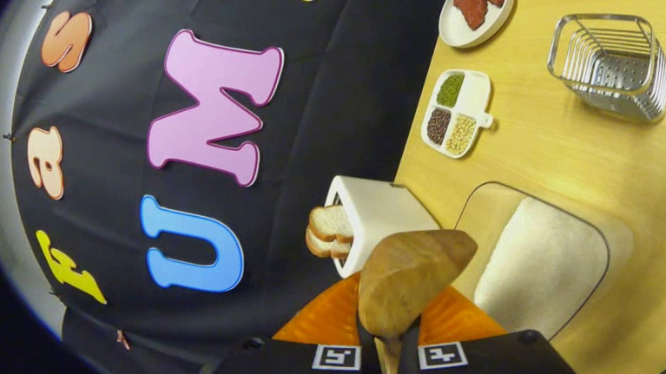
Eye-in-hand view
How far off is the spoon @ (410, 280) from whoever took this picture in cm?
8.8 cm
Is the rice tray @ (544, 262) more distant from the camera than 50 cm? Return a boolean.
false
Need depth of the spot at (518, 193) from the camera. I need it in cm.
29.0 cm
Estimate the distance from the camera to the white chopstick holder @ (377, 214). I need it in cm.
41.1 cm
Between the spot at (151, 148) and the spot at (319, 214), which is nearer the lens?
the spot at (319, 214)
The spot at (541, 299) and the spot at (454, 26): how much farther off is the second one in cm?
19.4 cm
